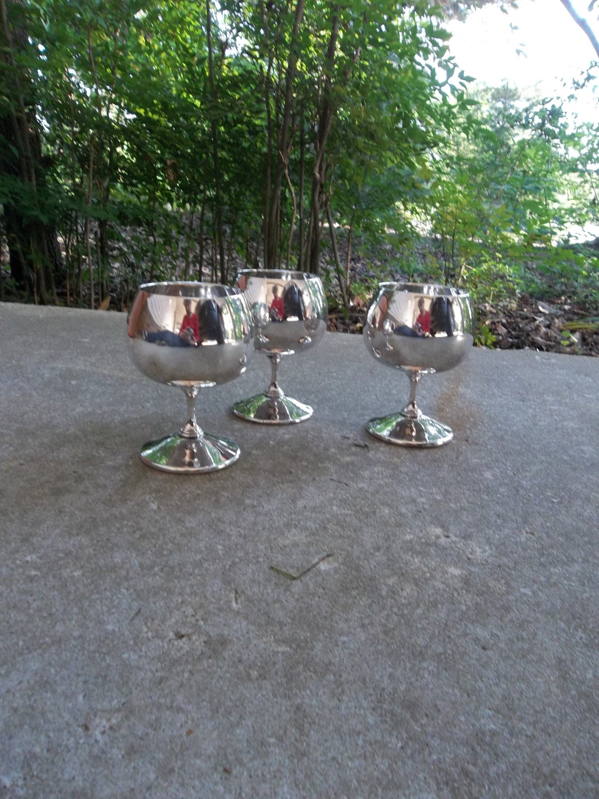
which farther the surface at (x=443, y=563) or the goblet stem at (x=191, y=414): the goblet stem at (x=191, y=414)
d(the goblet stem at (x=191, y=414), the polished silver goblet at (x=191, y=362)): 2.4 in
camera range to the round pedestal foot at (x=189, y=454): 21.9 in
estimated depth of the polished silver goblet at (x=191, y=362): 20.5 in
